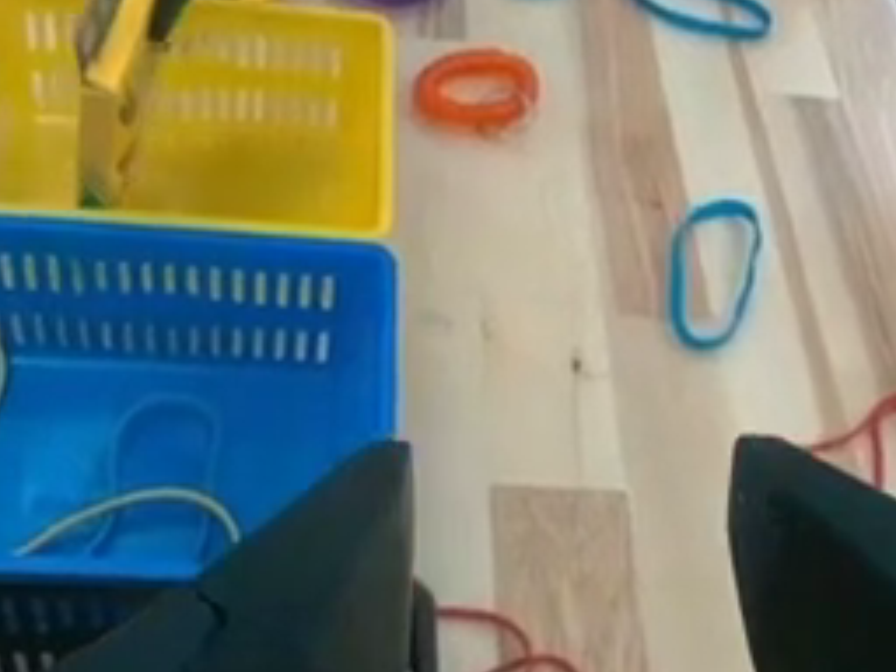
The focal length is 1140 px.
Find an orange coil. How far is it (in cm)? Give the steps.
Position in the image: (488, 68)
Edge pixels: (414, 92), (537, 92)
Size in the image = 537 - 414 = 123 px
Actual size ~ 5.3 cm
Distance from the camera = focal length * actual size / size in the image = 1140 * 5.3 / 123 = 49.1 cm
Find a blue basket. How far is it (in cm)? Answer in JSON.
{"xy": [201, 344], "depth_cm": 37.7}
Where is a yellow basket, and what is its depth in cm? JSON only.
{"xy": [271, 159], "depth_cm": 44.6}
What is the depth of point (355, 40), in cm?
42.9
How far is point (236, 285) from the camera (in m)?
0.36
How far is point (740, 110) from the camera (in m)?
0.52
